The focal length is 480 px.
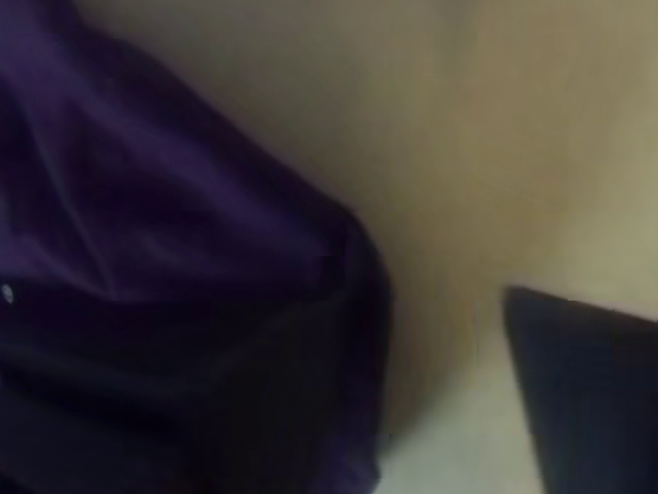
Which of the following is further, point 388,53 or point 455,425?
point 455,425

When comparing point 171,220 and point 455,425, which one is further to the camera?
point 455,425

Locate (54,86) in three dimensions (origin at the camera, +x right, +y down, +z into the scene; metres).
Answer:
(-0.107, -0.053, 0.152)

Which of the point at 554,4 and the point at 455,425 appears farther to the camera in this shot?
the point at 455,425

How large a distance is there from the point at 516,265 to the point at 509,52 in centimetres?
7.4

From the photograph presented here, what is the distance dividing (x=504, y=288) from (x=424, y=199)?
42mm

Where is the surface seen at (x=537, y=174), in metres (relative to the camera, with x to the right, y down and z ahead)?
(0.070, -0.024, 0.150)

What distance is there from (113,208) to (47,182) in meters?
0.036

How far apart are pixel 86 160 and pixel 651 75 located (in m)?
0.205

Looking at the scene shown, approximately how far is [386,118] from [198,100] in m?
0.072

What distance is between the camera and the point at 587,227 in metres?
0.149

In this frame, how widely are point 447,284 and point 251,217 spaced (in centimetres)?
7.1

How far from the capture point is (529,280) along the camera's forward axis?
0.157m

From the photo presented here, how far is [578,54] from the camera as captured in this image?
0.138m

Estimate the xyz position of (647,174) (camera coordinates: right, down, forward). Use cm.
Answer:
(11.1, -2.3, 14.0)

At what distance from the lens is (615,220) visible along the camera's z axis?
0.146 m

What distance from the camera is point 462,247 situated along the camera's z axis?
0.526 feet

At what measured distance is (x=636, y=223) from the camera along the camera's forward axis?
0.144 metres

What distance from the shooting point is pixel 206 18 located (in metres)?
0.165

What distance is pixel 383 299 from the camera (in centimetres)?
17.0

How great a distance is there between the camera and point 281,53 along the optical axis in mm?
161
